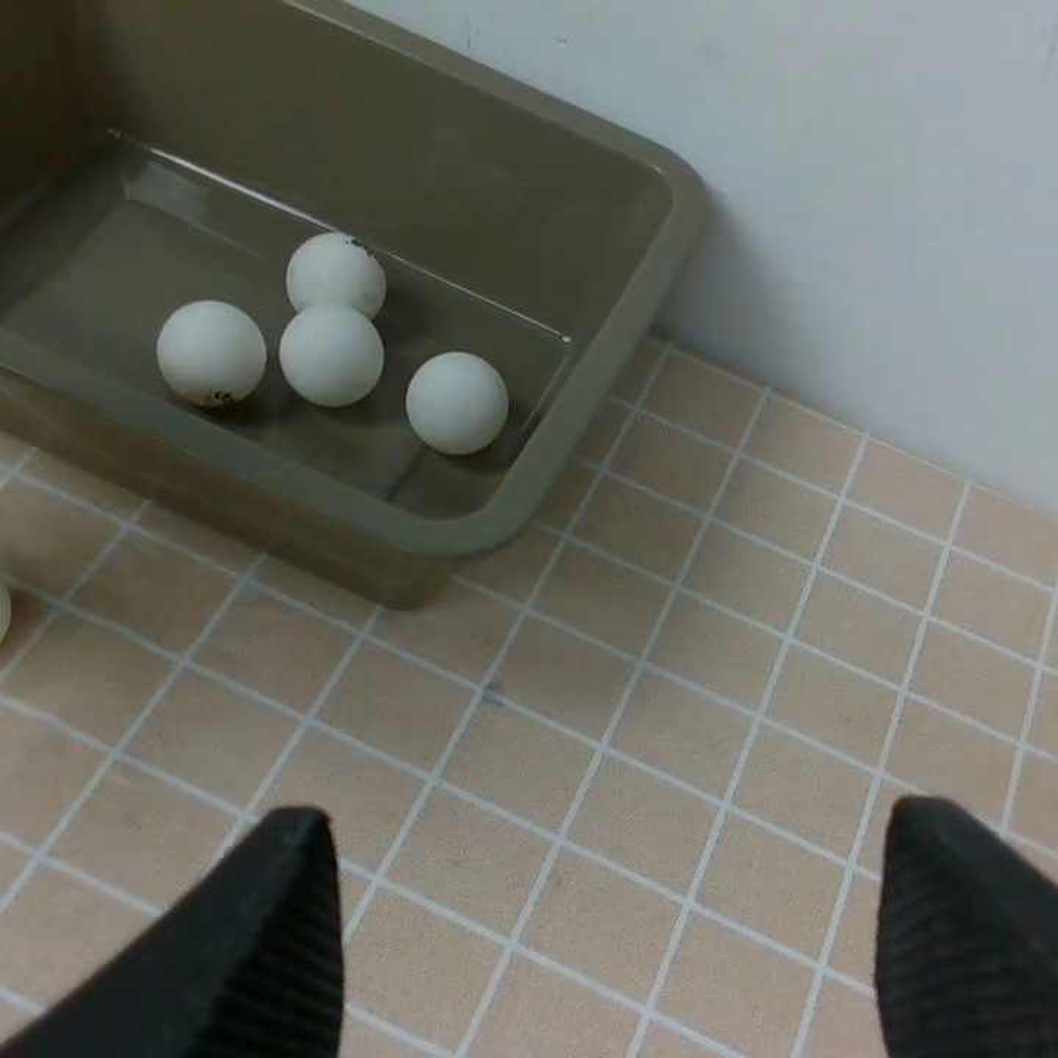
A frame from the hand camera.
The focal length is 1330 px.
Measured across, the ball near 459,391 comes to 39mm.
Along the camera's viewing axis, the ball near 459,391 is 516mm out.
